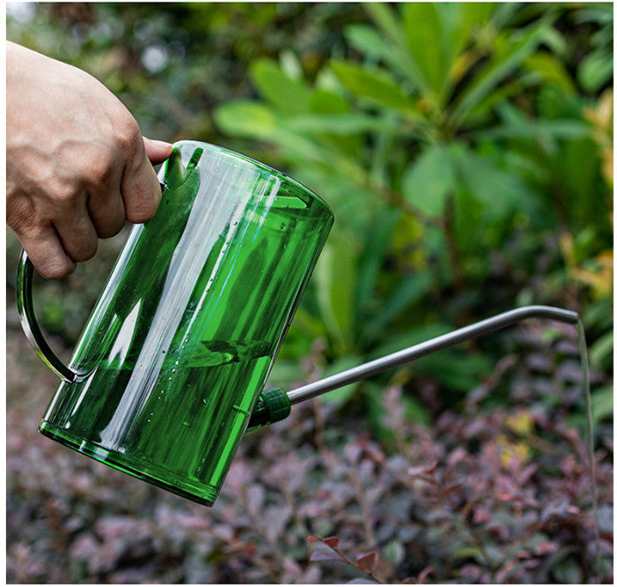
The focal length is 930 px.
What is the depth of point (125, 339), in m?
0.485
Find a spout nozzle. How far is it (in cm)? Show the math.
Location: (269, 408)
Opposite edges: (247, 431), (286, 392)
Apparent size = √((286 − 247)² + (431 − 392)²) = 55 px
True size ≈ 3.0 cm
Distance = focal length × true size ÷ apparent size = 930 × 3.0 ÷ 55 = 50.7 cm
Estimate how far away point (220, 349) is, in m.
0.483
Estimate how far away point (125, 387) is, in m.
0.480
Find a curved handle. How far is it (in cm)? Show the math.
Location: (33, 324)
Opposite edges: (22, 250), (64, 380)
Apparent size = √((64 − 22)² + (380 − 250)²) = 137 px
True size ≈ 7.4 cm
Distance = focal length × true size ÷ apparent size = 930 × 7.4 ÷ 137 = 50.2 cm
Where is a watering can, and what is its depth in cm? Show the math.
Location: (202, 326)
Opposite edges: (60, 442), (327, 206)
Apparent size = √((327 − 60)² + (442 − 206)²) = 356 px
True size ≈ 18.7 cm
Distance = focal length × true size ÷ apparent size = 930 × 18.7 ÷ 356 = 48.9 cm
